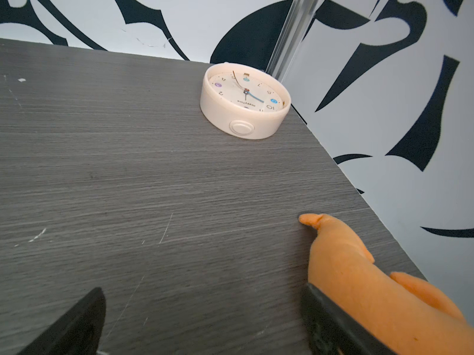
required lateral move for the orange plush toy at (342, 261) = right
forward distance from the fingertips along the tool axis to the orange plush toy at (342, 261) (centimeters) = 3.1
